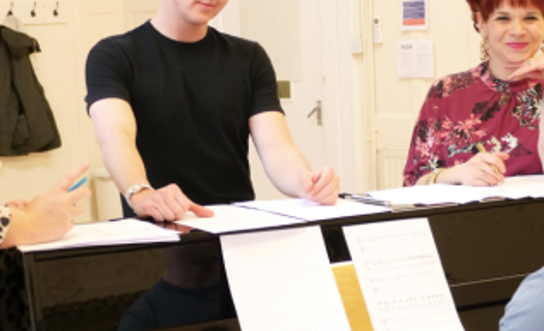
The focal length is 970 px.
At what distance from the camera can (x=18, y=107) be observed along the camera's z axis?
247 inches

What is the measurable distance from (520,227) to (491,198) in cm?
11

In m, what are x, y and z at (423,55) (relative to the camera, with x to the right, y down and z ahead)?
(0.80, -0.58, 5.24)

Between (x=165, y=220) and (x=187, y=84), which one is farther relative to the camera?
(x=187, y=84)

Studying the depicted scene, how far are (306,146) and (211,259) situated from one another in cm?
406

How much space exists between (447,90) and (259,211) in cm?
96

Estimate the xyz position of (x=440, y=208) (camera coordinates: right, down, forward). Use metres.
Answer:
(0.36, 0.09, 2.09)

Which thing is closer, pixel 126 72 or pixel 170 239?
pixel 170 239

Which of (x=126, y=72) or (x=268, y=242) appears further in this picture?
(x=126, y=72)

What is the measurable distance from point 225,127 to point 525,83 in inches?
33.1

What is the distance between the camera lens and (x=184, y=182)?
7.90 ft

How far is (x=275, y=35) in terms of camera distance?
233 inches

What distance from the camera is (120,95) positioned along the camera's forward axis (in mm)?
2324

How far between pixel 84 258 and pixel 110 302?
9 centimetres

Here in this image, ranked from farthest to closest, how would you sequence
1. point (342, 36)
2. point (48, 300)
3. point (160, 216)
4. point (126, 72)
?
point (342, 36) → point (126, 72) → point (160, 216) → point (48, 300)

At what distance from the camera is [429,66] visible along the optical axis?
5.22 meters

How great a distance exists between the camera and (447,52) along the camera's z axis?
5148 millimetres

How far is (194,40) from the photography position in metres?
2.46

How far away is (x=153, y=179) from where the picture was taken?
242 centimetres

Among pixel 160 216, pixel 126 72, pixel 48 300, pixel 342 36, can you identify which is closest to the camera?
pixel 48 300

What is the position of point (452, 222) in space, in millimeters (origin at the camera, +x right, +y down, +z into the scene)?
(386, 122, 2099)

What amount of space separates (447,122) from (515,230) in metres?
0.61

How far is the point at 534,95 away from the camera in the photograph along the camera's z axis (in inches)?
104
